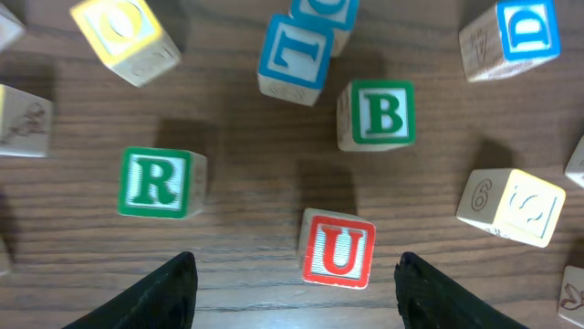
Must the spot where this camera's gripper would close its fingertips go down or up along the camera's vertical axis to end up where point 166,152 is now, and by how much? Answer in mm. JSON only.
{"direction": "up", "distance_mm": 39}

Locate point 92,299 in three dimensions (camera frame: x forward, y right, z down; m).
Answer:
(0.151, -0.104, 0.069)

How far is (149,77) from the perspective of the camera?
6.10 inches

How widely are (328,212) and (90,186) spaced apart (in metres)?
0.12

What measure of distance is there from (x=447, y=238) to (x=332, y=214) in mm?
76

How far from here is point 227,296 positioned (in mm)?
156

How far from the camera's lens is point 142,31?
0.426 feet

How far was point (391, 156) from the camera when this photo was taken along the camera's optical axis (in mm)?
166

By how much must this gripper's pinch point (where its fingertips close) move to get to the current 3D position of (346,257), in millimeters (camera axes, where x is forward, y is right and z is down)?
(37, 24, 7)

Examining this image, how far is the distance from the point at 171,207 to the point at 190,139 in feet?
0.15

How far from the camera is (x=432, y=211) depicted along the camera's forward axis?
167 mm

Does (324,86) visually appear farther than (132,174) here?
Yes

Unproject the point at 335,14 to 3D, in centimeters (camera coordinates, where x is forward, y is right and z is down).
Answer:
(13.6, 1.9, -6.9)

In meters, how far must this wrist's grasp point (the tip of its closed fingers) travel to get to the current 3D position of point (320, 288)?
0.07

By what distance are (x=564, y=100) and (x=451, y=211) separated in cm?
9.8

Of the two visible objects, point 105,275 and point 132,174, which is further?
point 105,275

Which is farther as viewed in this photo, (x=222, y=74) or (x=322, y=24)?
(x=222, y=74)

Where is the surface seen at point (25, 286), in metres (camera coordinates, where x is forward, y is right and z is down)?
(0.149, -0.137, 0.062)

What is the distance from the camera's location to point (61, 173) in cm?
15.3

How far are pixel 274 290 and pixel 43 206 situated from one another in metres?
0.13

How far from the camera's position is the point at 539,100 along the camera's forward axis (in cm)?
17.5

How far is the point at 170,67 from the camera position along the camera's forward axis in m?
0.16

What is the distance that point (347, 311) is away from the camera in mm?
161

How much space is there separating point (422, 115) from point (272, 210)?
3.96 inches

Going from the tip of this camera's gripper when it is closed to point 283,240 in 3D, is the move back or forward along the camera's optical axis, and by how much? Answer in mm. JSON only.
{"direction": "forward", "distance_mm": 64}
